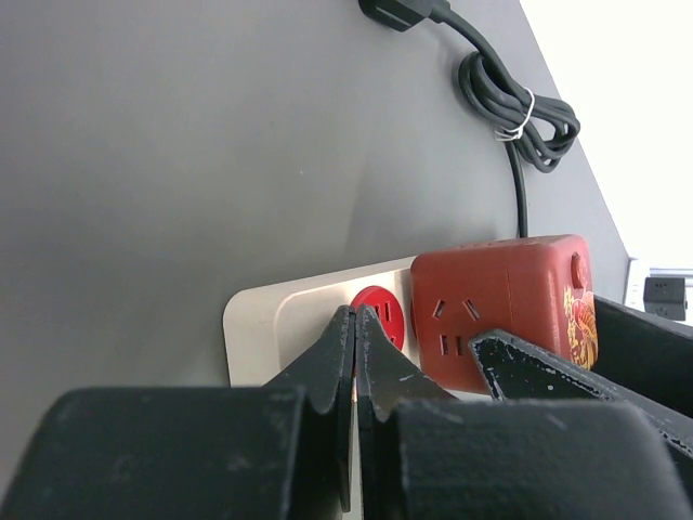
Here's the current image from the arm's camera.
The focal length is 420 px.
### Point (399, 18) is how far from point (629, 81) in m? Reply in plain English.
Between point (629, 81) and point (399, 18), the distance is 0.369 m.

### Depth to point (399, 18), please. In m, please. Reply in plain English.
The estimated depth of point (399, 18) from the camera is 0.219 m.

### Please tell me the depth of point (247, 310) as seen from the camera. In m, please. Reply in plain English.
Point (247, 310) sits 0.139 m from the camera.

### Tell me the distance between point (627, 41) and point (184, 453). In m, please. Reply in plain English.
The direct distance between point (627, 41) and point (184, 453) works out to 0.525 m.

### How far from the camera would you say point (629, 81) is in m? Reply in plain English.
Measured from the camera, point (629, 81) is 0.457 m away.

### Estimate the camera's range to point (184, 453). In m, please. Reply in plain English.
Point (184, 453) is at a depth of 0.033 m.

